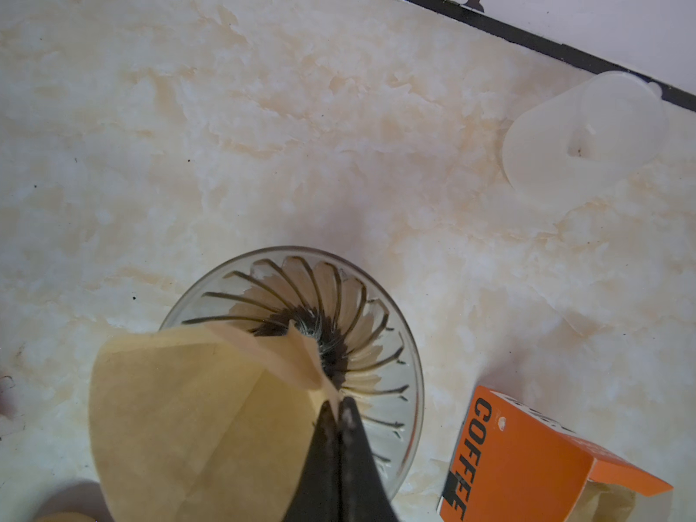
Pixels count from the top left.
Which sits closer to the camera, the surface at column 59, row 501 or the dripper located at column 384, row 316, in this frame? the dripper located at column 384, row 316
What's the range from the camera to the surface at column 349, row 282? ~129 mm
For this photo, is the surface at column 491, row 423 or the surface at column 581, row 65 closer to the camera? the surface at column 491, row 423
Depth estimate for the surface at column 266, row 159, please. ~289 mm
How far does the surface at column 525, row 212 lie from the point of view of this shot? ~311 mm
